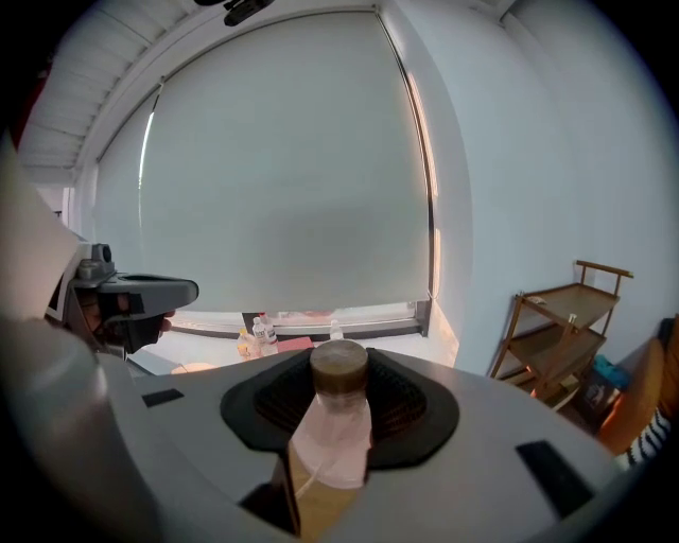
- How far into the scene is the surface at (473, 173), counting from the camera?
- 0.357 m
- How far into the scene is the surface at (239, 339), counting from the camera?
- 0.614 m
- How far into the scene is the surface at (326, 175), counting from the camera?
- 0.569 m
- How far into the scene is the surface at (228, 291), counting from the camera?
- 0.683 m
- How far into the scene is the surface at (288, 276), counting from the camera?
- 0.662 m
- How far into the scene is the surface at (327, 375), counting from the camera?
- 0.079 m
